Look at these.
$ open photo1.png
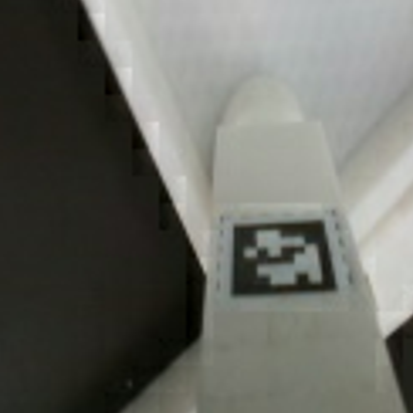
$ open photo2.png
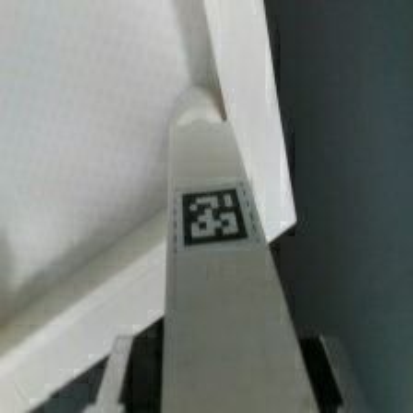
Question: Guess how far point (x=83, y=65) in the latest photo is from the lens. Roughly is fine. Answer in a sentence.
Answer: The range from the camera to point (x=83, y=65) in the latest photo is 7 inches.

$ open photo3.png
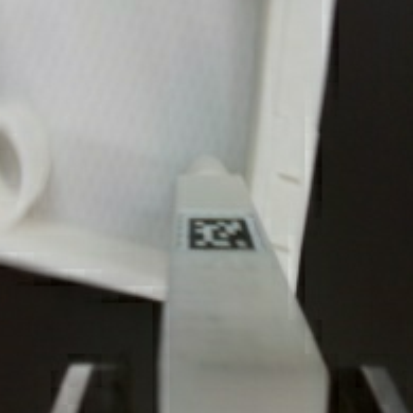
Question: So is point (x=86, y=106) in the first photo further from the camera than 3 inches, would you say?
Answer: yes

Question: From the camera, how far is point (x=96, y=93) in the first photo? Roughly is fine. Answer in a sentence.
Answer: The range from the camera to point (x=96, y=93) in the first photo is 8 inches.

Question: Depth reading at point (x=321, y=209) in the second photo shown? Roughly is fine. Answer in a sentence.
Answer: Point (x=321, y=209) in the second photo shown appears at a camera distance of 8 inches.

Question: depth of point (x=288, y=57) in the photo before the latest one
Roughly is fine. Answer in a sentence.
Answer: From the lens, point (x=288, y=57) in the photo before the latest one is about 7 inches away.

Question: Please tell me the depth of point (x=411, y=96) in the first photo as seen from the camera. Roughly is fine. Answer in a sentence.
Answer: The distance from the camera to point (x=411, y=96) in the first photo comes out to 7 inches.

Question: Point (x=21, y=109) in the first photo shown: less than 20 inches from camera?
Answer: yes

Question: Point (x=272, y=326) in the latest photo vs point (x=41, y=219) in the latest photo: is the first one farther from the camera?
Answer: no

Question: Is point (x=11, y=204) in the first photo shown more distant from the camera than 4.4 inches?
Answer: yes

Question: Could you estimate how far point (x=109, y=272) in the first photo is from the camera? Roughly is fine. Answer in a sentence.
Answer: The distance between the lens and point (x=109, y=272) in the first photo is 8 inches.

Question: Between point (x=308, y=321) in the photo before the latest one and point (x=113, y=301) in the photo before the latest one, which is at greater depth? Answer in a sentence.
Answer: For point (x=308, y=321) in the photo before the latest one versus point (x=113, y=301) in the photo before the latest one, the deeper object is point (x=308, y=321) in the photo before the latest one.

